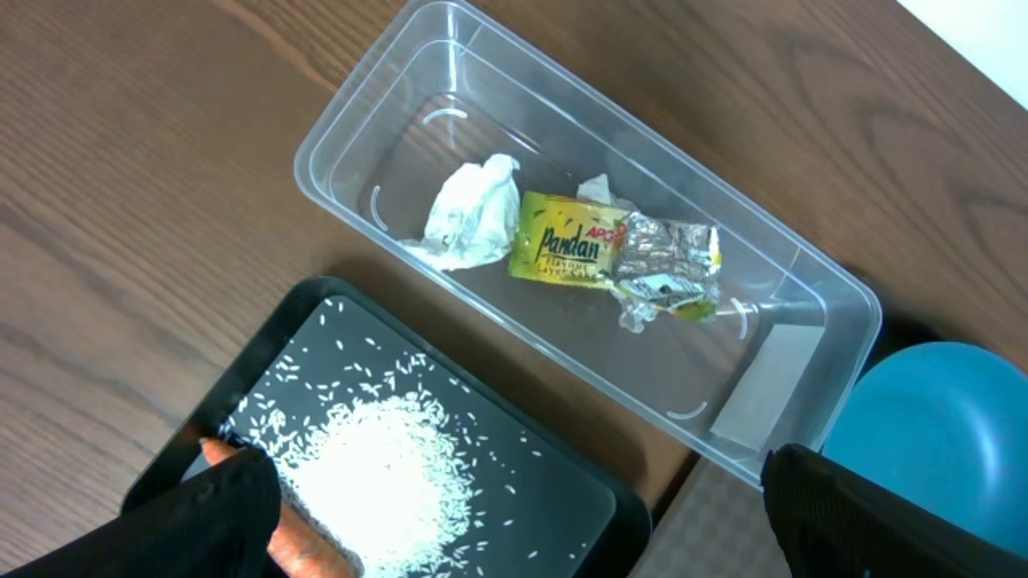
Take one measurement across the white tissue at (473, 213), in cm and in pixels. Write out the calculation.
Real span ≈ 5.6 cm
Endpoints: (441, 190), (512, 243)
Span in pixels = sqrt((512 - 441)^2 + (243 - 190)^2) = 89 px
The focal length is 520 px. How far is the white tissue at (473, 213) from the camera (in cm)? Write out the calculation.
Distance from the camera = focal length * real span / span in pixels = 520 * 5.6 / 89 = 32.7 cm
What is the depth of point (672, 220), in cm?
32.2
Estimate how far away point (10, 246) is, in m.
0.322
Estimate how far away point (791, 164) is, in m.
0.408
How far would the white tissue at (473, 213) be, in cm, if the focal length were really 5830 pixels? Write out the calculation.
Distance from the camera = focal length * real span / span in pixels = 5830 * 5.6 / 89 = 366.8 cm
